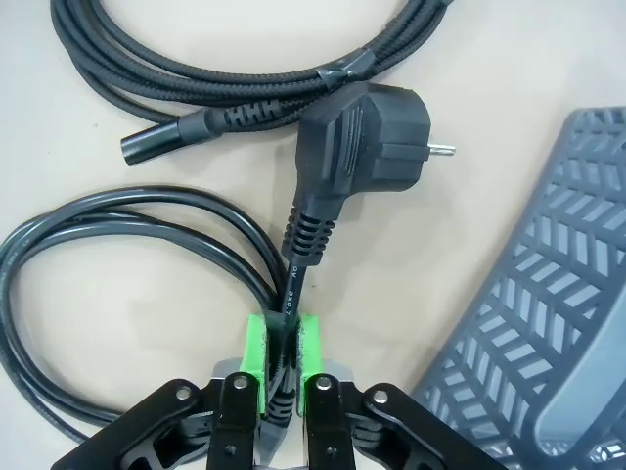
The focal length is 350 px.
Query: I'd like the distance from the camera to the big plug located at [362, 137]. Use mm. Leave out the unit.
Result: 99
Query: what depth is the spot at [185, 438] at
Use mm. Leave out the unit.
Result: 89
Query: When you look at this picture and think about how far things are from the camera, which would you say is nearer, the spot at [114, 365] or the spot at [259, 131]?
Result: spot at [259, 131]
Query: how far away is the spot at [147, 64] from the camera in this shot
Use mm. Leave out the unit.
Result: 111
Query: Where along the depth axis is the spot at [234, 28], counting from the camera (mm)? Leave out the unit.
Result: 116
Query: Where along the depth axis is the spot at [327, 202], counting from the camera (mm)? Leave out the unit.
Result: 108
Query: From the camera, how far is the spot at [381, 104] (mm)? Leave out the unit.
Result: 96
